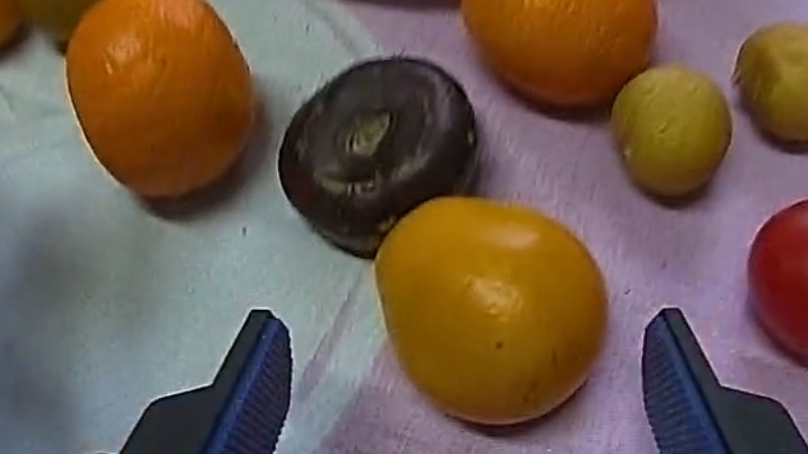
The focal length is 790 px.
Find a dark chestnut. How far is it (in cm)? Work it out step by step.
Location: (377, 149)
Edge pixels: (296, 210), (460, 84)
Span in the image = sqrt((460 - 296)^2 + (210 - 84)^2) = 207 px
True span ≈ 4.2 cm
Distance = focal length * true span / span in the image = 790 * 4.2 / 207 = 16.0 cm
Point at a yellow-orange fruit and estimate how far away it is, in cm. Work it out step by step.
Location: (490, 309)
Edge pixels: (382, 311), (608, 311)
Span in the image = 608 - 382 = 226 px
True span ≈ 3.7 cm
Distance = focal length * true span / span in the image = 790 * 3.7 / 226 = 12.9 cm
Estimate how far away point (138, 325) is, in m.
0.149
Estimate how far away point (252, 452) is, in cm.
9.6
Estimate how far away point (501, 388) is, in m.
0.118
